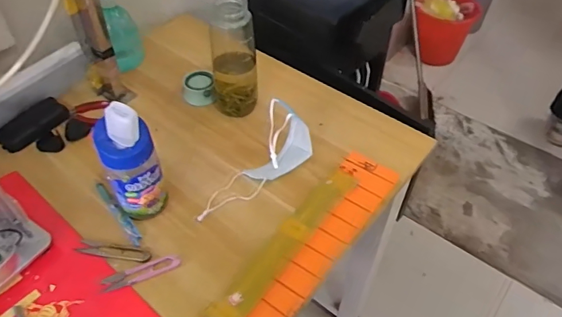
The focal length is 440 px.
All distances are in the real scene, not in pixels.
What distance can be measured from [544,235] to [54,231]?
1494 millimetres

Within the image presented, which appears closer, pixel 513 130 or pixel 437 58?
pixel 513 130

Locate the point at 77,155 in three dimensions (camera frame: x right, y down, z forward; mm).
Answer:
(-337, -4, 733)

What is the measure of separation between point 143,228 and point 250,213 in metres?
0.150

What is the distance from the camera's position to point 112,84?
31.87 inches

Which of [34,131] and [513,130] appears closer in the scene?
[34,131]

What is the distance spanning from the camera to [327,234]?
588 mm

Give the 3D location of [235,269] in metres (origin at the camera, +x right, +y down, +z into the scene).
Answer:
(-0.061, 0.147, 0.590)

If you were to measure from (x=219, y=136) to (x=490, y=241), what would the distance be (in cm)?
108.1

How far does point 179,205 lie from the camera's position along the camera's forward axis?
2.119ft

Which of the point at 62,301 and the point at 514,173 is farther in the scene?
the point at 514,173

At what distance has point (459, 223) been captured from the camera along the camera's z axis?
1.473 meters

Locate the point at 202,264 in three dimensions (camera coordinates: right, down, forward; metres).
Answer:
(-0.101, 0.137, 0.574)

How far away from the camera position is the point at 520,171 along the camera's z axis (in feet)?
5.333

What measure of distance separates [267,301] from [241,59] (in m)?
0.370

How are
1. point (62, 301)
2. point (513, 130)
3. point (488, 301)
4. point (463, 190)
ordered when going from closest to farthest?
point (62, 301) → point (488, 301) → point (463, 190) → point (513, 130)

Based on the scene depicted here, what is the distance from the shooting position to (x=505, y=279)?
1319mm

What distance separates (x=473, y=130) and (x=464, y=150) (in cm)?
12.9

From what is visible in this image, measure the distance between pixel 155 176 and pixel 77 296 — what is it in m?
0.173

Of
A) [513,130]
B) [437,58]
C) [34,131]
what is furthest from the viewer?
[437,58]

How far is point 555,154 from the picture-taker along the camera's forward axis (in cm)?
165.9

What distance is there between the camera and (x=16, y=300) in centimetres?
54.6

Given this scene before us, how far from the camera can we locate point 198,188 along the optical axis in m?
0.657
